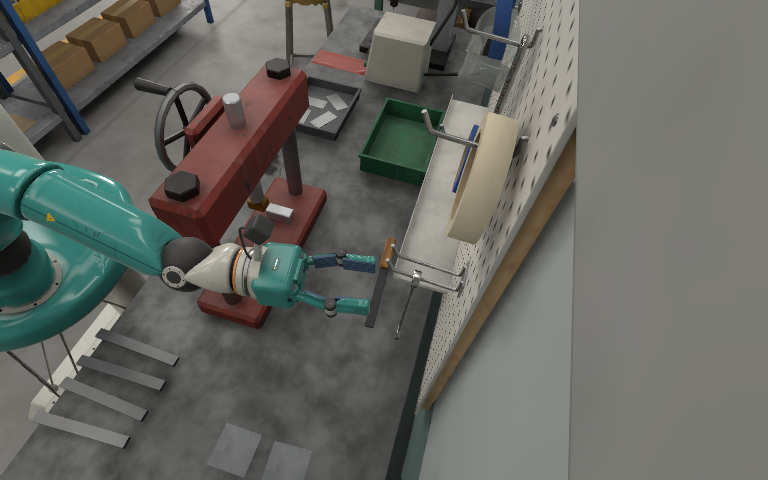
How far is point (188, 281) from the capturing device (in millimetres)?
518

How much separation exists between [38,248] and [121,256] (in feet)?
1.75

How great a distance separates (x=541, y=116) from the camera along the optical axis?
0.955 feet

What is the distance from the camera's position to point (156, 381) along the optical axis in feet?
2.94

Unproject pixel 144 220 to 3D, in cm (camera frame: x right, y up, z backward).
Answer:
(-30.1, 2.5, -52.5)

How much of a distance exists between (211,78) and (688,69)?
3.37 meters

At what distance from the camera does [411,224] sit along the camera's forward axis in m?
0.79

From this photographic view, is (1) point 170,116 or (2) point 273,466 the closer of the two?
(2) point 273,466

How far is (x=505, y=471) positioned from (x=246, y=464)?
0.76m

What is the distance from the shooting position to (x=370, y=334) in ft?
3.29

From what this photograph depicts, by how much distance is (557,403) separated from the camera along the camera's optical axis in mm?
183

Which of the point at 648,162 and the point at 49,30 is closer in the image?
the point at 648,162

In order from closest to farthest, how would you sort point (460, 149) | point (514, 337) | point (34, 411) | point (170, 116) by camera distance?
1. point (514, 337)
2. point (460, 149)
3. point (34, 411)
4. point (170, 116)

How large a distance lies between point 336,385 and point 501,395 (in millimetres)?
712

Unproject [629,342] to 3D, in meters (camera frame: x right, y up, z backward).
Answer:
(0.025, -0.010, -0.042)

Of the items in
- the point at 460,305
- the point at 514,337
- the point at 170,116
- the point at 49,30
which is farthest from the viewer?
the point at 170,116

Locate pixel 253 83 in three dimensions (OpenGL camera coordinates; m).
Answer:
(-0.270, 0.323, -0.862)

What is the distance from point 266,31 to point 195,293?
9.859 feet

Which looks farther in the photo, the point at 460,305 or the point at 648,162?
the point at 460,305

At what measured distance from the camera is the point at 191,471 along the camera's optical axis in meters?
0.81

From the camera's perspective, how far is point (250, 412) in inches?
34.73

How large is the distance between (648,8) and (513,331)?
0.835ft

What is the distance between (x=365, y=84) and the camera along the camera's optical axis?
1.60 m
